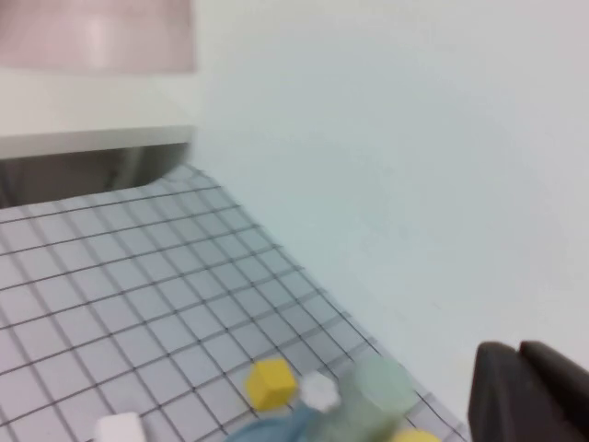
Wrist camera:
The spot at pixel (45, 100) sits 68.9 centimeters from the camera.
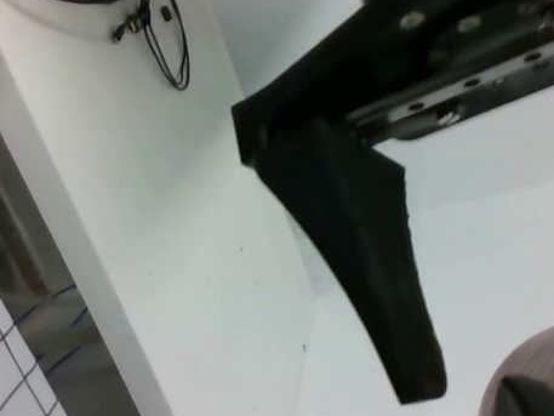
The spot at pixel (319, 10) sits 107.4 centimeters from the camera.
